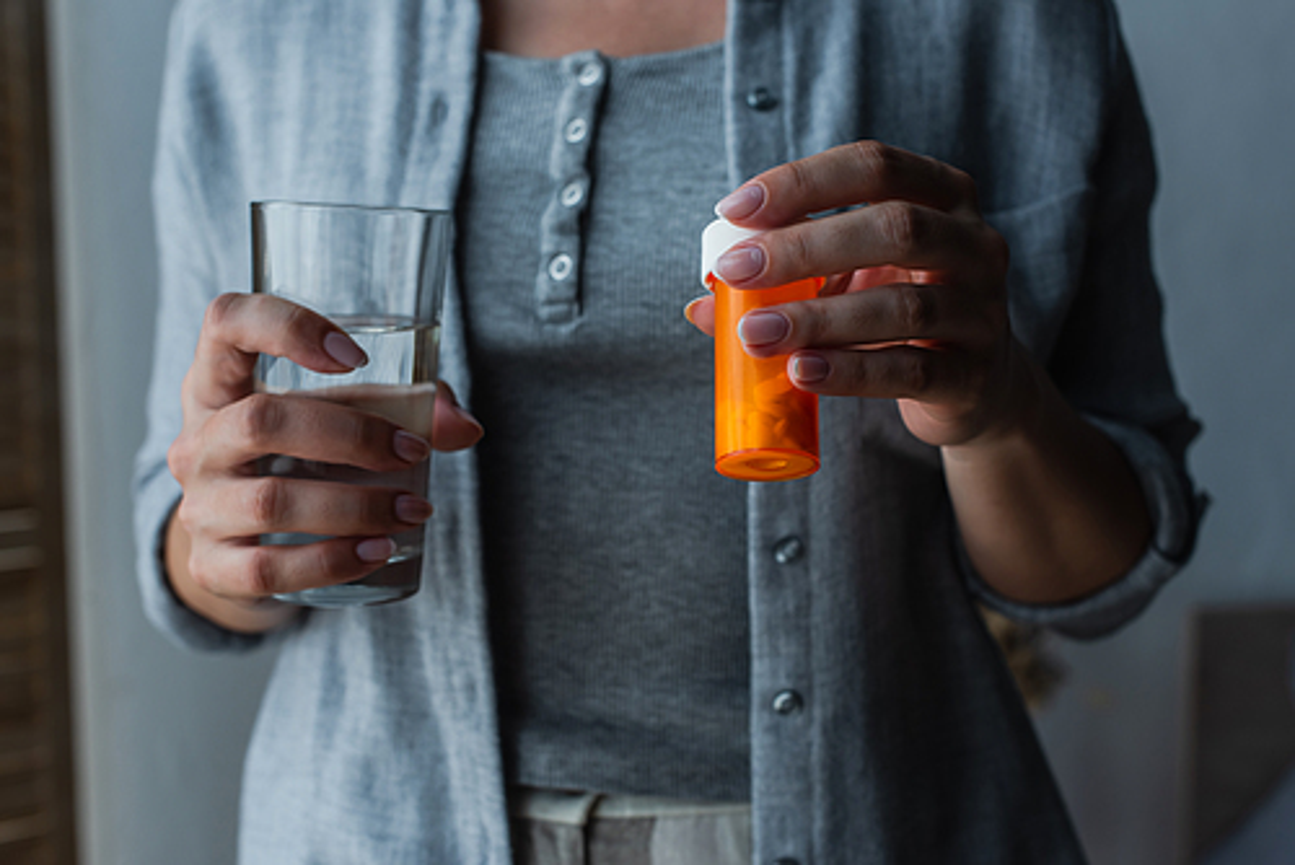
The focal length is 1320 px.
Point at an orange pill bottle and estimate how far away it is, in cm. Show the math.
Pixel: (757, 381)
Edges: (726, 221), (775, 480)
Size in pixels = sqrt((775 - 726)^2 + (480 - 221)^2) = 264 px
True size ≈ 8.2 cm
Depth = focal length * true size / size in pixels = 1320 * 8.2 / 264 = 41.0 cm
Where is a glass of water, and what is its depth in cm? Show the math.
Pixel: (382, 322)
Edges: (350, 208), (376, 602)
Size in pixels = sqrt((376 - 350)^2 + (602 - 208)^2) = 395 px
True size ≈ 13.6 cm
Depth = focal length * true size / size in pixels = 1320 * 13.6 / 395 = 45.4 cm
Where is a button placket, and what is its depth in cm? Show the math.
Pixel: (568, 187)
Edges: (552, 322), (584, 53)
Size in pixels = sqrt((584 - 552)^2 + (322 - 53)^2) = 271 px
True size ≈ 10.8 cm
Depth = focal length * true size / size in pixels = 1320 * 10.8 / 271 = 52.6 cm
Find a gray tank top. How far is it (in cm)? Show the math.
Pixel: (604, 423)
Edges: (578, 55), (630, 791)
Size in pixels = sqrt((630 - 578)^2 + (791 - 55)^2) = 738 px
True size ≈ 30.2 cm
Depth = focal length * true size / size in pixels = 1320 * 30.2 / 738 = 54.0 cm
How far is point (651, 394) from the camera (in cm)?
53.5
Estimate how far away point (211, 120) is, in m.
0.60
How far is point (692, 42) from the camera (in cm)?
55.5
